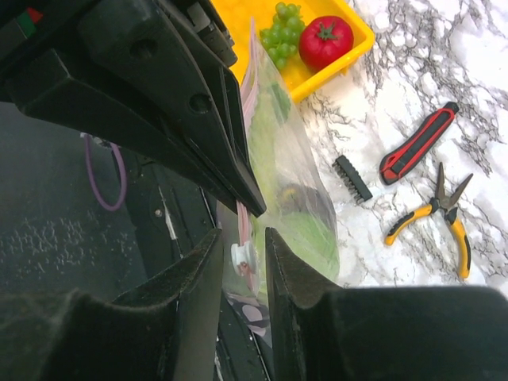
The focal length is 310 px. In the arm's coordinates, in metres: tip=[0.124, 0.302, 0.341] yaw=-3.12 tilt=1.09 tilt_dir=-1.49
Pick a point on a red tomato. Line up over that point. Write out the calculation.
Red tomato: at (327, 39)
Where the gripper would land: (246, 235)
Gap right in the image ≈ 0.086 m
Gap up in the image ≈ 0.301 m
Image right, in the arm's axes = (cos(yaw), sin(yaw)) = (cos(-3.12), sin(-3.12)) = (-1.000, -0.022)
Image up, in the arm's axes = (-sin(yaw), cos(yaw)) = (0.022, -1.000)
Move = gap right × image right + gap up × image up = 0.086 × (-1.000, -0.022) + 0.301 × (0.022, -1.000) = (-0.079, -0.303) m
New position = tip + move = (0.124, 0.302) + (-0.079, -0.303) = (0.045, -0.001) m
Length of the move = √((-0.079)² + (-0.303)²) = 0.313 m
Lined up before the move (within 0.02 m)? 0.313 ≥ 0.02, so no
